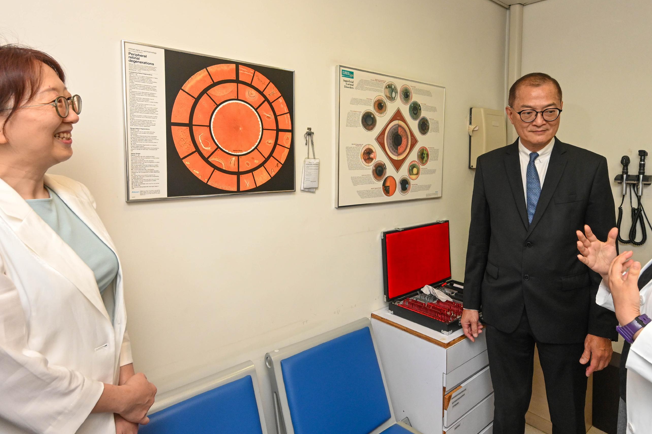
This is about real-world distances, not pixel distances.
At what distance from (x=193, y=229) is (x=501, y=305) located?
1354mm

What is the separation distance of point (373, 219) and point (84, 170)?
1342 millimetres

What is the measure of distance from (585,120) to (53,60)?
296 cm

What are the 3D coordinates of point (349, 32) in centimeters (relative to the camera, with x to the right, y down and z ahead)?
(12, -93, 193)

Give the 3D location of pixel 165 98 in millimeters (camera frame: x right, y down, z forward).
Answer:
(-562, -429, 1438)

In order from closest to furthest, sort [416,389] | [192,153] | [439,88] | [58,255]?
[58,255] → [192,153] → [416,389] → [439,88]

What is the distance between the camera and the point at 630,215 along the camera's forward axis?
8.01ft

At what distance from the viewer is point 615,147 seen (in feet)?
8.17

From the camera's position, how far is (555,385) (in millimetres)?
1735

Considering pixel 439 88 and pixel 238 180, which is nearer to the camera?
pixel 238 180

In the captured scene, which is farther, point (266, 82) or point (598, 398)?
point (598, 398)

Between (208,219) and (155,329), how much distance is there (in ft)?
1.41

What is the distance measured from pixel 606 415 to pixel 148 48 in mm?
3029

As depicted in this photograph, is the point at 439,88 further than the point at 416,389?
Yes

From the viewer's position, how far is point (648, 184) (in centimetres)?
235

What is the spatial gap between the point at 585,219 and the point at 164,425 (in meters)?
1.80

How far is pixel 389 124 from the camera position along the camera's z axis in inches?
85.1

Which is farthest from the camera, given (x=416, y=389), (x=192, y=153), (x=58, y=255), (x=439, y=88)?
(x=439, y=88)

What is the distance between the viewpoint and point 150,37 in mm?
1401

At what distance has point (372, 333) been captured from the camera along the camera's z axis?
2.10 meters

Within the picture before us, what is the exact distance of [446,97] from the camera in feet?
8.12

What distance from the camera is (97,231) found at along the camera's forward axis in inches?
44.3

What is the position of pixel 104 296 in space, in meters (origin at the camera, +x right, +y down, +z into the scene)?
(-0.58, 0.20, 1.15)
